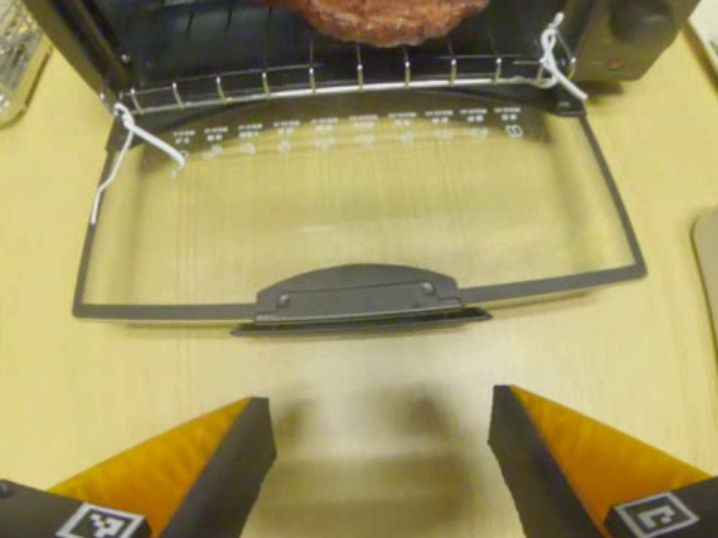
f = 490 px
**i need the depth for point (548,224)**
approx. 24.1 cm

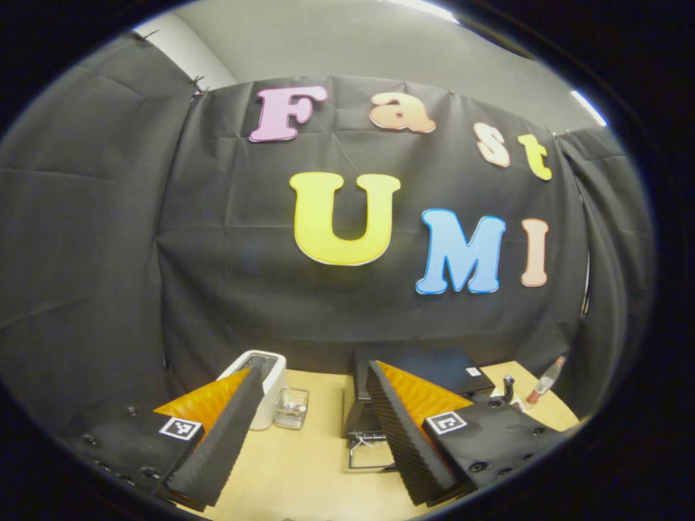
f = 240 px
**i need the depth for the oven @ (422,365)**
approx. 51.7 cm

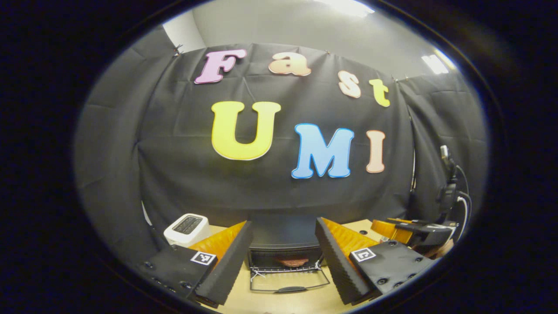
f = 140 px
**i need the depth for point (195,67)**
approx. 60.6 cm

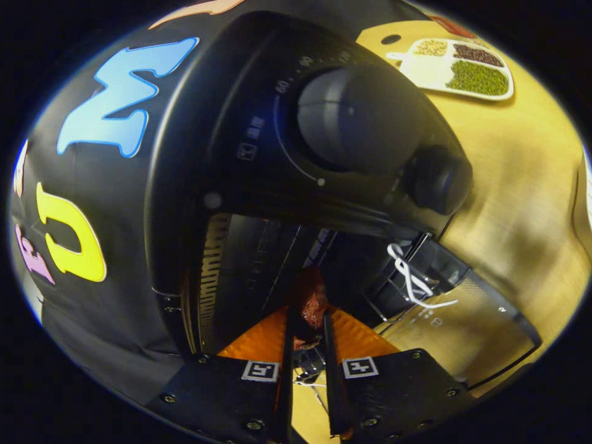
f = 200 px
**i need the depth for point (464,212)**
approx. 12.2 cm

